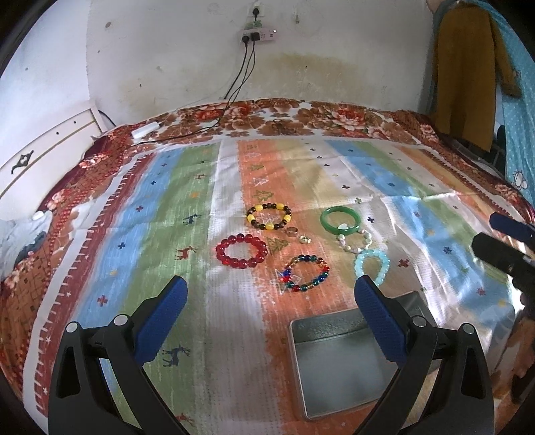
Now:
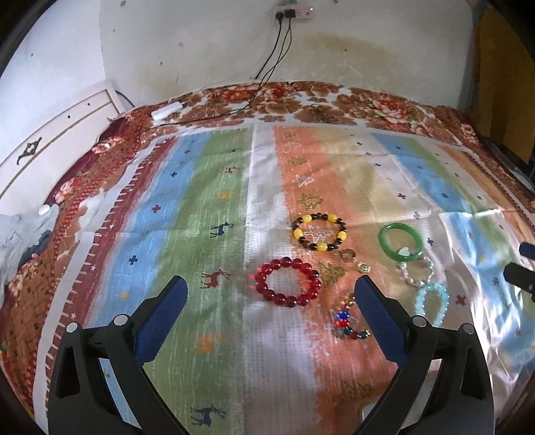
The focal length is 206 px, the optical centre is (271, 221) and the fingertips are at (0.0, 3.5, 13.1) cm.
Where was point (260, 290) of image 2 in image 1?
[219, 258]
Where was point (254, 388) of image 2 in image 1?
[213, 328]
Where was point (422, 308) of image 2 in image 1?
[360, 268]
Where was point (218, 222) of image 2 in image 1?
[189, 214]
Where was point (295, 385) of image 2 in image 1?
[247, 326]
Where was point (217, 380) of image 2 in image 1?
[183, 323]
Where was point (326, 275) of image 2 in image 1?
[273, 246]
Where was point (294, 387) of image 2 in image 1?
[246, 328]
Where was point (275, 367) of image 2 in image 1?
[230, 311]
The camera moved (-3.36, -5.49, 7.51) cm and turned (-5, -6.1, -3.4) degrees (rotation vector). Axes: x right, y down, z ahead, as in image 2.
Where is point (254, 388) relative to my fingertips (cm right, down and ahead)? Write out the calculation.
In image 1: (213, 328)
Lens distortion: too large to triangulate
Depth ≈ 14.3 cm
Right of the camera ≈ -1.5 cm
Down from the camera ≈ 15.5 cm
From the fingertips = (right, down, depth) - fingertips = (-1.5, 15.5, 14.3) - (0.0, 3.5, 13.1) = (-1.5, 12.0, 1.2) cm
Between the fingers? no
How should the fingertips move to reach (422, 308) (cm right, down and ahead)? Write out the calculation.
In image 1: (360, 268)
Lens distortion: too large to triangulate
Depth ≈ 19.1 cm
Right of the camera ≈ 19.1 cm
Down from the camera ≈ 11.0 cm
From the fingertips = (right, down, depth) - fingertips = (19.1, 11.0, 19.1) - (0.0, 3.5, 13.1) = (19.1, 7.5, 6.0) cm
Between the fingers? no
